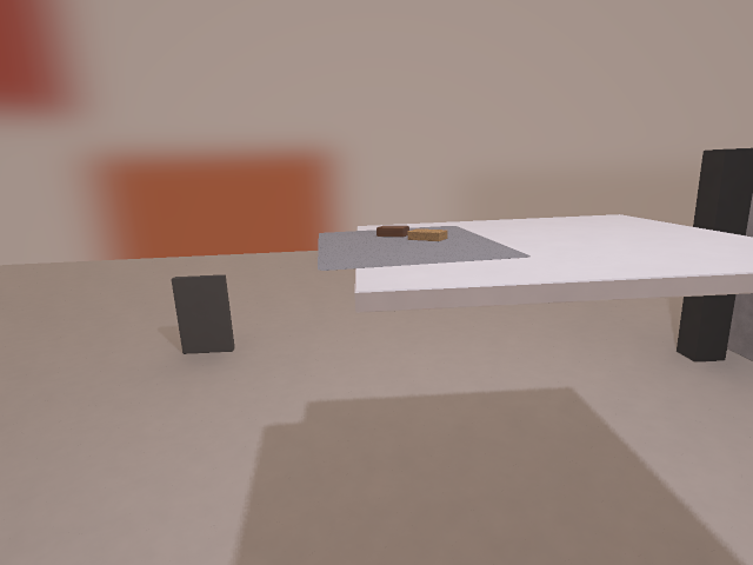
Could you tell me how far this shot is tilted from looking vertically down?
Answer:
76°
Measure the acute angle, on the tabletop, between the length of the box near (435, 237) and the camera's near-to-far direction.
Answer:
56°
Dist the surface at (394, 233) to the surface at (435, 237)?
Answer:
4.6 inches
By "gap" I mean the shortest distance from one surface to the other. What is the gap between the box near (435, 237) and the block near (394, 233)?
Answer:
1.0 inches
